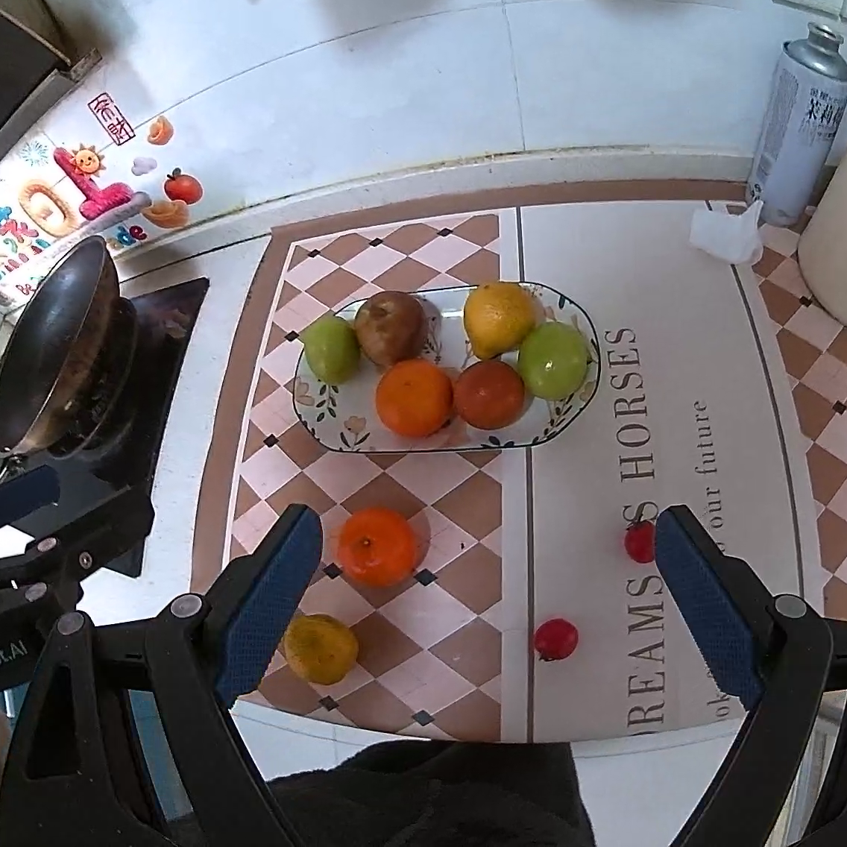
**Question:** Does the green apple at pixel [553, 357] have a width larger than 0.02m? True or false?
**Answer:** True.

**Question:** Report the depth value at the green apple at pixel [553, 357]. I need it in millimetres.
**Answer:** 352mm.

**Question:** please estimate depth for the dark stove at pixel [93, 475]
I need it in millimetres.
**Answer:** Somewhere near 443mm.

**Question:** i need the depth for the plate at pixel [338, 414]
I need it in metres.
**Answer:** It's roughly 0.415m from the lens.

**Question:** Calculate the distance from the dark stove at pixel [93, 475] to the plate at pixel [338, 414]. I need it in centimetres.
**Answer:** I'd say 40.3cm.

